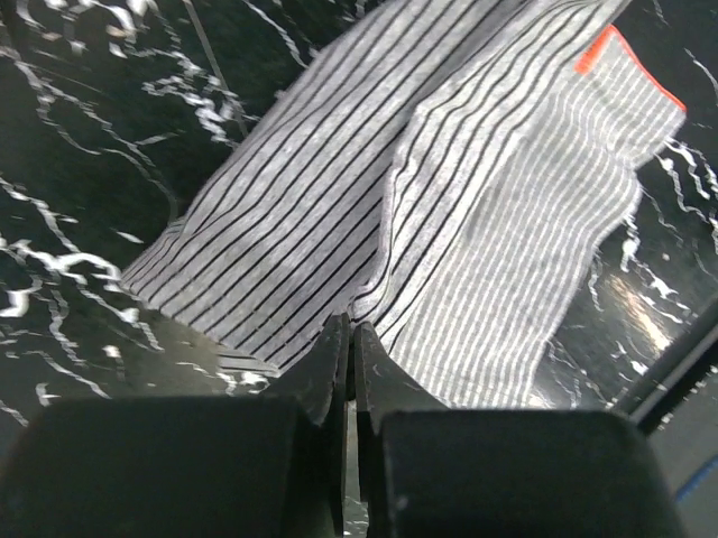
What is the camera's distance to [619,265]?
0.279 m

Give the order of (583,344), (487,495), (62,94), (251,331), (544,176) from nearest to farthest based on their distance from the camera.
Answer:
(487,495), (251,331), (62,94), (544,176), (583,344)

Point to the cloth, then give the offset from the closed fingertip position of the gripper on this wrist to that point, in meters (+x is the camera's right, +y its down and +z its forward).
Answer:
(355,256), offset (0.000, -0.026, 0.016)

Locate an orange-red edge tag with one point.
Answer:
[590, 56]

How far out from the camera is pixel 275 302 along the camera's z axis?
0.555 feet

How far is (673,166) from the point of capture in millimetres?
275

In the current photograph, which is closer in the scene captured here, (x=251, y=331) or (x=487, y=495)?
(x=487, y=495)

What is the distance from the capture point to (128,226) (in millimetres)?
212

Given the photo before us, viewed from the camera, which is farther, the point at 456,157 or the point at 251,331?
the point at 251,331

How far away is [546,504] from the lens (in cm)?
3.1

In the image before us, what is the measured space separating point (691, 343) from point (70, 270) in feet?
1.286

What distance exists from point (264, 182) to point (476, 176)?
0.079m

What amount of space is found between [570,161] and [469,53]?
123 mm

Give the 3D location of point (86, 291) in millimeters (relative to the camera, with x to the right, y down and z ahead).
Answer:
(-134, 9, 213)

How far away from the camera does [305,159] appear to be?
0.165 metres

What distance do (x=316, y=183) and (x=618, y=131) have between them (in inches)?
7.76

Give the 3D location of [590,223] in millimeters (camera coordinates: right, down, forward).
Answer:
(138, -30, 261)

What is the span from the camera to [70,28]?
19.3cm

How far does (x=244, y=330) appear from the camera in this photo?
0.567 feet
